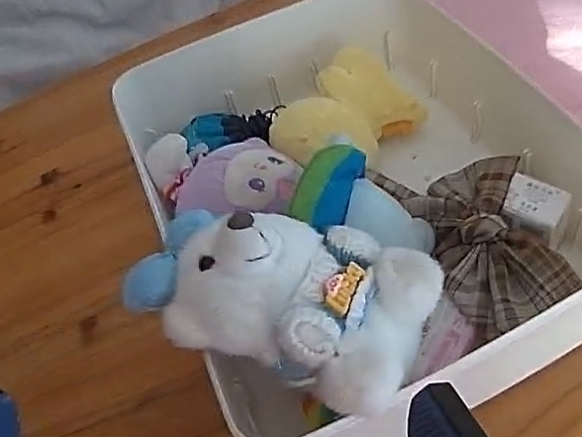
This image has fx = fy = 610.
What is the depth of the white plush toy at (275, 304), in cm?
25.8
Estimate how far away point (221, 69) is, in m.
0.459
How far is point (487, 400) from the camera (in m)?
0.300
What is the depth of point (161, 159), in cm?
38.1
